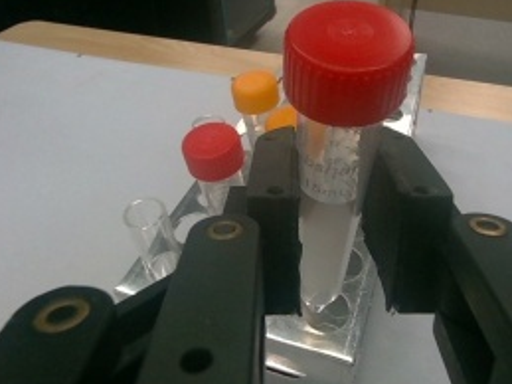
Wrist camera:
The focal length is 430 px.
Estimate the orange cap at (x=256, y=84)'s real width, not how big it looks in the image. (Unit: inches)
0.7 in
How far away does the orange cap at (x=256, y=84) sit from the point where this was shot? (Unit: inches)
7.4 in
